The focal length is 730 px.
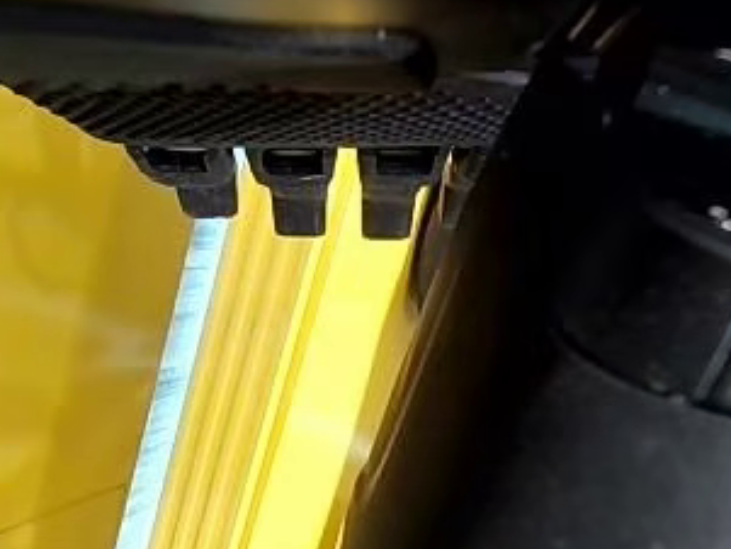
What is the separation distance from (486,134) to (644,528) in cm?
4.9

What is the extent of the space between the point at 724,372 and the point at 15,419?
0.80m

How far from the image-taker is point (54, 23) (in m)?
0.06

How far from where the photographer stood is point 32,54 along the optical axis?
68 mm

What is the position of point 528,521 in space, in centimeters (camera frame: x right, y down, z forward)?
(1.7, 2.6, 7.6)

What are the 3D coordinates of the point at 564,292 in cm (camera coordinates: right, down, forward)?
(1.9, 0.2, 6.8)

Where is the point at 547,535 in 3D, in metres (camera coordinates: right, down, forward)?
(0.019, 0.027, 0.076)

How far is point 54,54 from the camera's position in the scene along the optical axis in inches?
2.66

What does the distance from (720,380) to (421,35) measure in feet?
0.13

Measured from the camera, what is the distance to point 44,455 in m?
0.81

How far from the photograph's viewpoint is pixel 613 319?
0.07 m

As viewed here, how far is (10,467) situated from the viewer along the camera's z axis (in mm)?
767

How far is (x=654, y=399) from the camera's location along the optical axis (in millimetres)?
68

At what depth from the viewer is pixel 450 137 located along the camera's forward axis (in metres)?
0.09

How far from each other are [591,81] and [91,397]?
2.847 ft

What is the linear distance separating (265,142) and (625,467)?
64 mm

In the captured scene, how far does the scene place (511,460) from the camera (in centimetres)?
7.4
